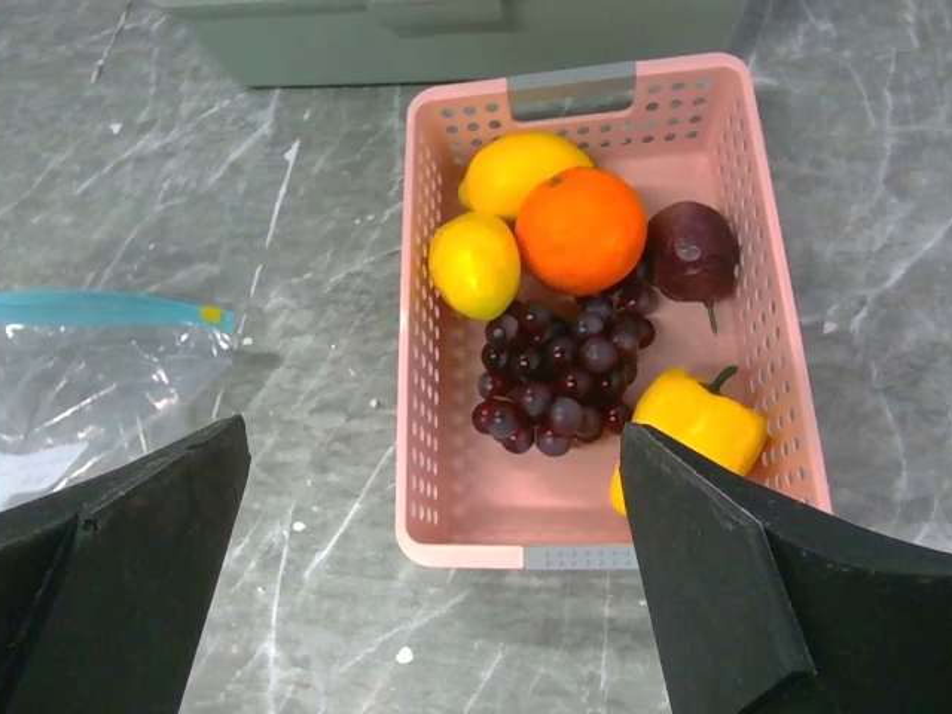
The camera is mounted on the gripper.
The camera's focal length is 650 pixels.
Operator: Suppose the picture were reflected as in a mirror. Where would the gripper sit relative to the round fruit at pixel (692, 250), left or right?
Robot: right
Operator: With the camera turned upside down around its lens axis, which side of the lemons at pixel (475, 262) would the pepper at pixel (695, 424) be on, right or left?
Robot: left
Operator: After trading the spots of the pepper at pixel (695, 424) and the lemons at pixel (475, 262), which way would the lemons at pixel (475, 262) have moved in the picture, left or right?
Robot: right
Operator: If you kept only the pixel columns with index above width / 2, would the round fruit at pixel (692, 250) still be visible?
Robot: yes
